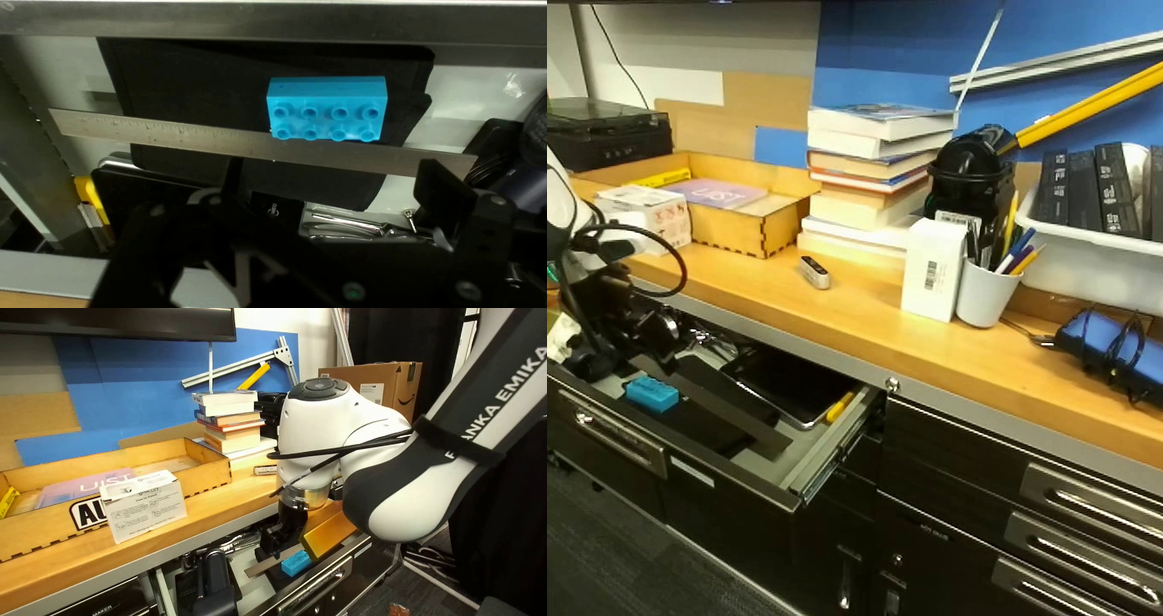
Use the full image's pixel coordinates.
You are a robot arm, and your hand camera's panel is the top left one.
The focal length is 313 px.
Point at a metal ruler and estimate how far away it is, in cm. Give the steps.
Location: (205, 137)
Edge pixels: (55, 123), (469, 169)
Apparent size = √((469 − 55)² + (169 − 123)²) = 417 px
Physical size ≈ 30.9 cm
Depth = focal length × physical size ÷ apparent size = 313 × 30.9 ÷ 417 = 23.2 cm
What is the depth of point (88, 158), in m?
0.31
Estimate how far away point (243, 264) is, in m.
0.10
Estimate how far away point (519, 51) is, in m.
0.20
